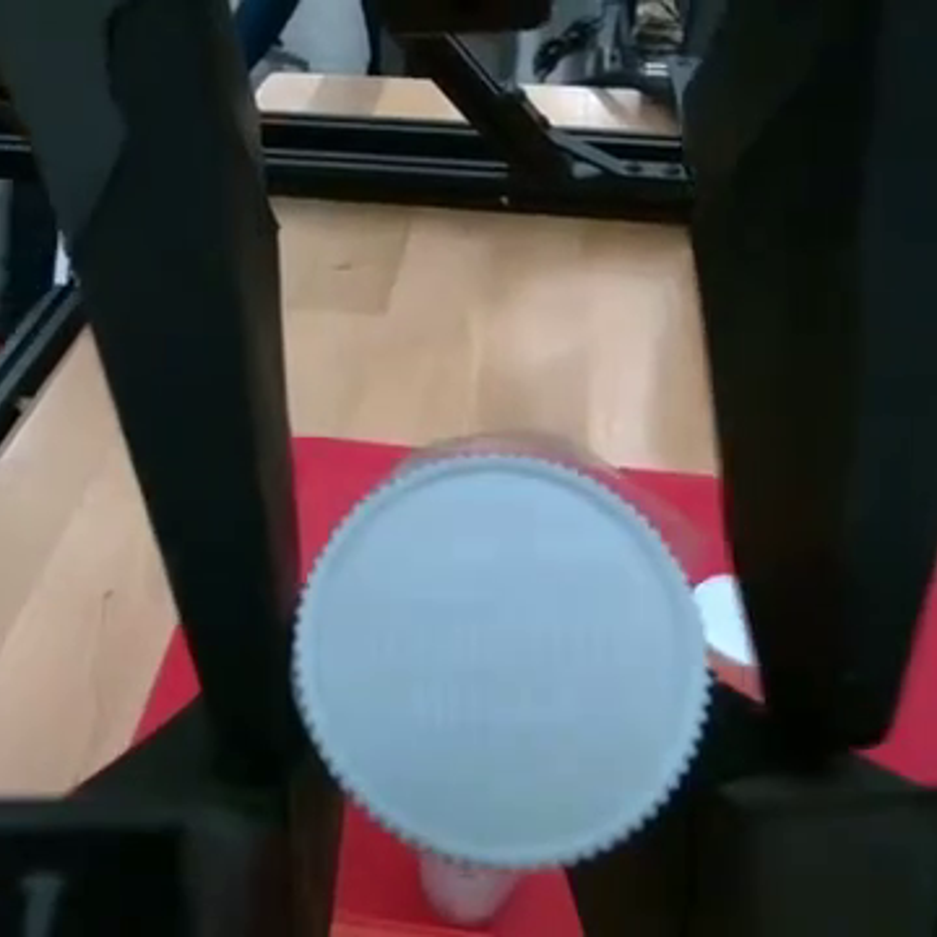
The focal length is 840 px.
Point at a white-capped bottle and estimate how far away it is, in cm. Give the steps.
Position in the image: (501, 659)
Edge pixels: (380, 485), (644, 821)
Apparent size = √((644 − 380)² + (821 − 485)²) = 427 px
Real size ≈ 2.7 cm
Depth = focal length × real size / apparent size = 840 × 2.7 / 427 = 5.3 cm
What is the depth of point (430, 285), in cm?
43.5
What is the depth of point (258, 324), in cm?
6.1
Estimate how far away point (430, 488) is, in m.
0.06
